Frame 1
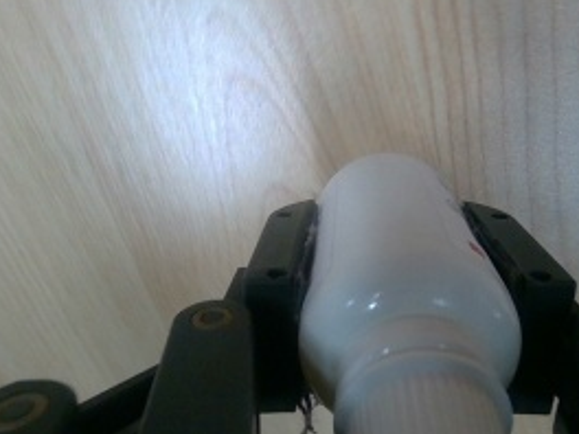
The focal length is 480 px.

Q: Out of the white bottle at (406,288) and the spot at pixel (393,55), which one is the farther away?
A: the spot at pixel (393,55)
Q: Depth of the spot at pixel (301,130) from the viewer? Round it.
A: about 12 cm
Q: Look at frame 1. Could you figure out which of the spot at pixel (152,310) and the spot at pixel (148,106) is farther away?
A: the spot at pixel (152,310)
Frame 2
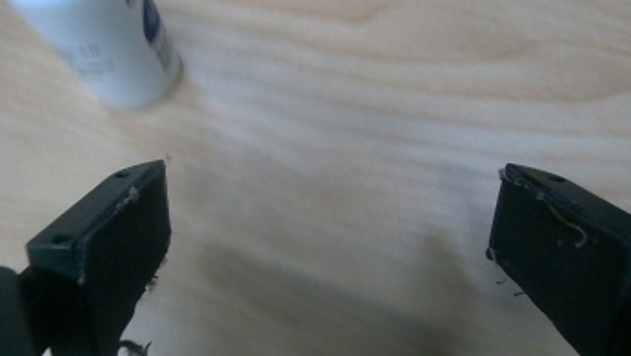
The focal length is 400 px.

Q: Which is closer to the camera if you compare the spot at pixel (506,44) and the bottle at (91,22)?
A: the bottle at (91,22)
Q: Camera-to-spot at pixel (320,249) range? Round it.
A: about 12 cm
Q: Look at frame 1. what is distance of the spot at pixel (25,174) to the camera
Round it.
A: about 14 cm
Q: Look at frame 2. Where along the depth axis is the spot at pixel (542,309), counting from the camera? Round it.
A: about 8 cm
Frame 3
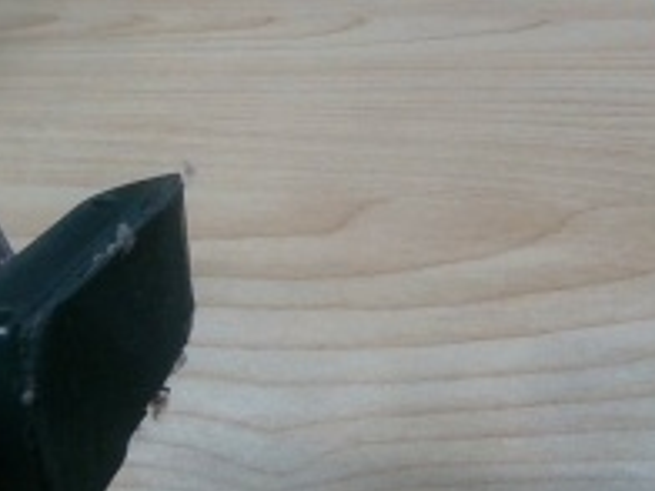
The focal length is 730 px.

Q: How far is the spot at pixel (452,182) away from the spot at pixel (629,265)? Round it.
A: about 5 cm
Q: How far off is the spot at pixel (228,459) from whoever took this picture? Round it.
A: about 14 cm
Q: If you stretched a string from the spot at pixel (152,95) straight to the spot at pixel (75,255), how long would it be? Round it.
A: about 17 cm
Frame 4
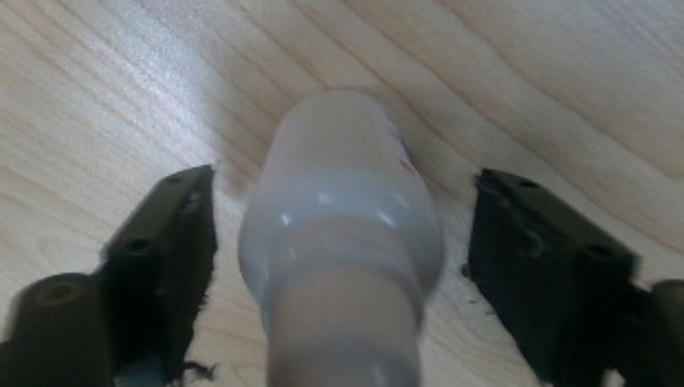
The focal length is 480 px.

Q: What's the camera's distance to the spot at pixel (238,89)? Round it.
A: about 11 cm
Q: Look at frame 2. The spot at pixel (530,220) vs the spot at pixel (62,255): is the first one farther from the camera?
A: yes
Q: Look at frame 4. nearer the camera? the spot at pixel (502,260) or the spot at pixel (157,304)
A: the spot at pixel (157,304)
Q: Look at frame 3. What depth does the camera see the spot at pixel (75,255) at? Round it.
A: about 8 cm
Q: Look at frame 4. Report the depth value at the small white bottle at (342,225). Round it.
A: about 6 cm
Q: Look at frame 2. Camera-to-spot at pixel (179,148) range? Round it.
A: about 12 cm
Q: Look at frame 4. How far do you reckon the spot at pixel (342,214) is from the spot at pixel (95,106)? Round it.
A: about 8 cm
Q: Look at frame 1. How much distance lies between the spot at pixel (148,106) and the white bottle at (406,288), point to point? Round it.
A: about 9 cm
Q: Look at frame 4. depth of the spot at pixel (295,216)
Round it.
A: about 7 cm
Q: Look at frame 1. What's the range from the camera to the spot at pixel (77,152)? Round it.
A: about 13 cm
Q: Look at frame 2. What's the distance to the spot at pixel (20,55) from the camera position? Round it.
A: about 13 cm
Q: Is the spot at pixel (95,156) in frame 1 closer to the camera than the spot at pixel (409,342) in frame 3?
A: yes
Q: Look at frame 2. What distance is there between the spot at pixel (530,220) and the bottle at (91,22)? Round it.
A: about 11 cm
